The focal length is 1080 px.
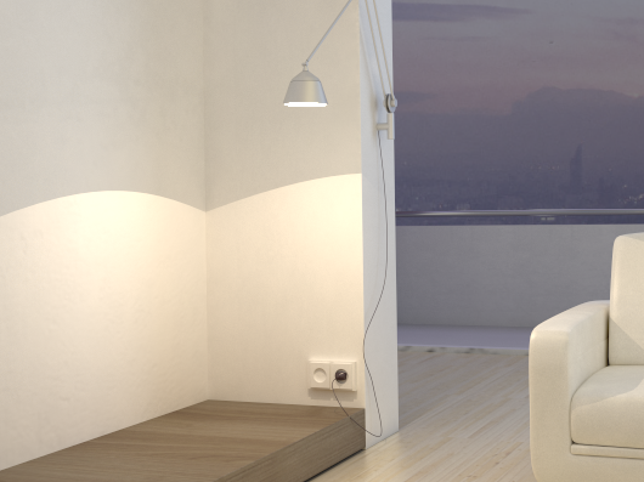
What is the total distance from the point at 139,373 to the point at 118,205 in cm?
64

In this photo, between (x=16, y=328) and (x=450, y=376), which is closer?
(x=16, y=328)

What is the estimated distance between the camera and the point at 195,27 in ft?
14.7

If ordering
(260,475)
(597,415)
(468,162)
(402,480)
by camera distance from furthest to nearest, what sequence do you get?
(468,162) → (402,480) → (260,475) → (597,415)

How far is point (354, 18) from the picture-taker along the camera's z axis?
166 inches

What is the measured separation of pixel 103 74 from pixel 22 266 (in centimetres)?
79

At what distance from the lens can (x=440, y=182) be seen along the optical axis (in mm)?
11080

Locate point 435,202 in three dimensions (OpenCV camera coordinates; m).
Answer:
(1.17, -0.40, 11.07)

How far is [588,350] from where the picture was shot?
11.9 feet

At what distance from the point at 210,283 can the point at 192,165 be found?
0.50m

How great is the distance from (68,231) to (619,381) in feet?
6.27

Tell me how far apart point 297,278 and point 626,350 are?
1344 mm

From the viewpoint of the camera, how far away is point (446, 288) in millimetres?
8009

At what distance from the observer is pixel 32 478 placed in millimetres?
3375

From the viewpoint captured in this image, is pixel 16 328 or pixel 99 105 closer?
pixel 16 328

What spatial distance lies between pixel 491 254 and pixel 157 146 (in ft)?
13.4

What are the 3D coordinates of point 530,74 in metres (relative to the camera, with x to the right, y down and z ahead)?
(2.22, -1.78, 11.30)

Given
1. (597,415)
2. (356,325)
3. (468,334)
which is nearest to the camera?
(597,415)

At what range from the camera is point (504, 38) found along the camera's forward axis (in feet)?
36.8

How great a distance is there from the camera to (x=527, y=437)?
4383 mm

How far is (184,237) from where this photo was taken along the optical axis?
14.5 feet

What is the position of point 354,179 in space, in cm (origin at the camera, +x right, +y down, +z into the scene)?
(13, -24, 426)

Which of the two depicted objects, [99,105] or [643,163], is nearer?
[99,105]
